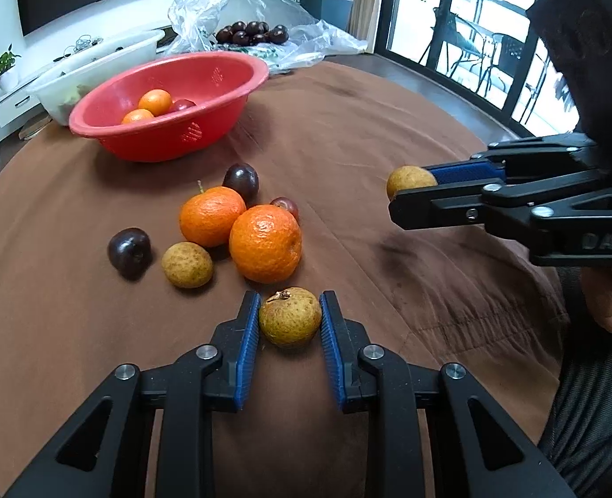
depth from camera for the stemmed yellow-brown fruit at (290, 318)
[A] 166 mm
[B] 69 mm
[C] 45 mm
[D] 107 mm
[D]
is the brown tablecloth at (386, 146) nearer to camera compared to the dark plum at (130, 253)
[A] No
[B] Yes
[A]
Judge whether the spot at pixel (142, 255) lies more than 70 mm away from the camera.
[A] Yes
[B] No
[A]
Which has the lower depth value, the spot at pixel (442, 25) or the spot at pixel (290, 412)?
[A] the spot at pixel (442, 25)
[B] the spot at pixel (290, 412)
[B]
